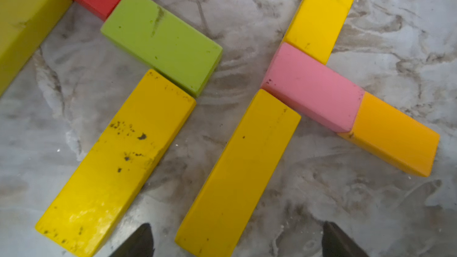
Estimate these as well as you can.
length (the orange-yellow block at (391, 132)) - 59 mm.
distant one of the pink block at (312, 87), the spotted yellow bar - The pink block.
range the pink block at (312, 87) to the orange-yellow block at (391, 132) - 59 mm.
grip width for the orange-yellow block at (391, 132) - 31 mm.
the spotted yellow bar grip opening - 31 mm.
